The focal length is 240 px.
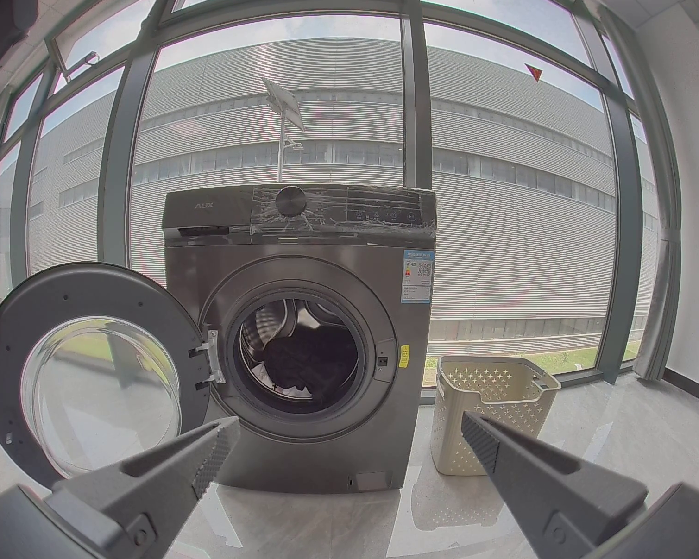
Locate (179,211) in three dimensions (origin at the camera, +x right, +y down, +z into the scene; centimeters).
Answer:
(-36.1, -15.0, 44.3)

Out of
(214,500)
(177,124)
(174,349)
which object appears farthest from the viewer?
(177,124)

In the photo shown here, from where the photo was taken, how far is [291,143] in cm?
98.4

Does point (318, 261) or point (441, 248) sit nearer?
point (318, 261)

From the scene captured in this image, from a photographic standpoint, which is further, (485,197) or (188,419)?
(485,197)

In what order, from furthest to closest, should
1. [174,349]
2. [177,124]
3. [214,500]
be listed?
[177,124]
[214,500]
[174,349]

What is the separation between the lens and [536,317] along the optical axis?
109.2 centimetres

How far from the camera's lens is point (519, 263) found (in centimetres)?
104.9

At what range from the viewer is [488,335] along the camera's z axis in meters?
1.094

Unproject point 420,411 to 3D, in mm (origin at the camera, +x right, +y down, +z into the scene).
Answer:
(330, 609, 998)

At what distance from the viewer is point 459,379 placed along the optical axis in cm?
81.7

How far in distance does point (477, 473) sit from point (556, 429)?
526 mm

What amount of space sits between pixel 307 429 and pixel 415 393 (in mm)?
280

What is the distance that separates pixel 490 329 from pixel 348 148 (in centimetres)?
109.8

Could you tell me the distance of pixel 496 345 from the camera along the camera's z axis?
1.102 m

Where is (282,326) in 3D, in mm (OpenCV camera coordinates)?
(-179, 124, 626)

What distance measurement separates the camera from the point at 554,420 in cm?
81.0

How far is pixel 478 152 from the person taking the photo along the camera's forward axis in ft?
3.180

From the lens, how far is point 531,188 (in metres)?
1.010

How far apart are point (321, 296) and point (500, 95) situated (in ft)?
4.463

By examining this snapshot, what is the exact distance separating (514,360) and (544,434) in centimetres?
42.4

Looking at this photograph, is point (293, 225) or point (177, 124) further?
point (177, 124)

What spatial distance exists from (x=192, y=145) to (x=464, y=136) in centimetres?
130.0
